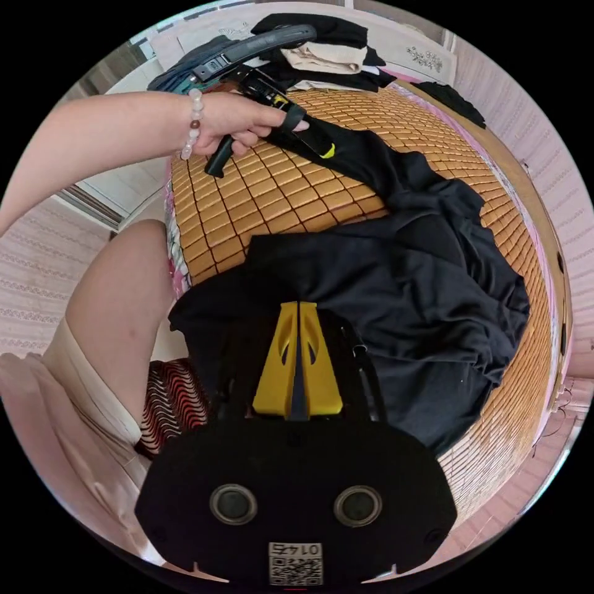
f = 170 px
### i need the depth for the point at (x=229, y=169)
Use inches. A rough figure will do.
about 9 in

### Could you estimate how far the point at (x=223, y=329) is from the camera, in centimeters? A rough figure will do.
about 19 cm

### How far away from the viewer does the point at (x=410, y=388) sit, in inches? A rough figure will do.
about 6 in

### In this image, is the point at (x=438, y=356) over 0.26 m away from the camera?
no

